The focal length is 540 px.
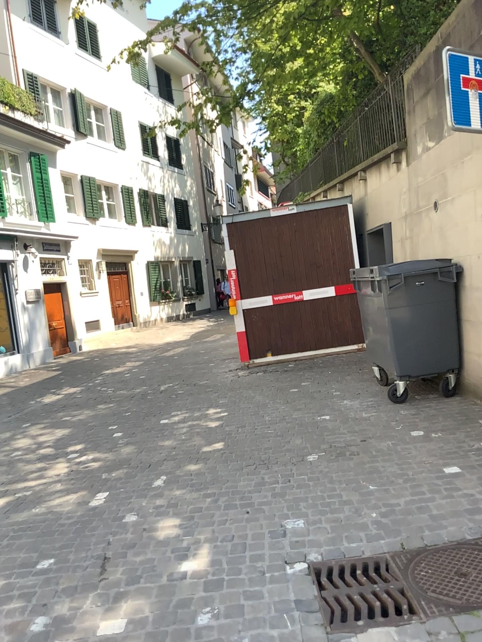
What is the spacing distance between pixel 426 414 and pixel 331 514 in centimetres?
192

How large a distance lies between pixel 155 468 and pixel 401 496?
1932 mm

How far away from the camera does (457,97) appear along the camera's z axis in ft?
12.2

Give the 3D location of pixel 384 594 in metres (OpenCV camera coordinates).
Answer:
(0.60, 1.17, 2.27)

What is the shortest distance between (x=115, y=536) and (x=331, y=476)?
1.42 meters

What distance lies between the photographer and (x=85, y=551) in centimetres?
295

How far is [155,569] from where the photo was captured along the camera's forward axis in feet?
8.76

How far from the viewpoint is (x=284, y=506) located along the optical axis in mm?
3213

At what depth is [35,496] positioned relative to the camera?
3926 millimetres

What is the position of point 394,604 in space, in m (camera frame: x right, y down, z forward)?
(0.62, 1.17, 2.19)

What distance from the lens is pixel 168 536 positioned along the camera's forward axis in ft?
9.83

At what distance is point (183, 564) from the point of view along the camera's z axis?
268 cm

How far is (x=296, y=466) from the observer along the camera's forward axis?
3838 millimetres

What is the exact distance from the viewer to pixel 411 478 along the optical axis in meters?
3.34

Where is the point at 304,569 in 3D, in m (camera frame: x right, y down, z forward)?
(0.29, 1.18, 2.52)
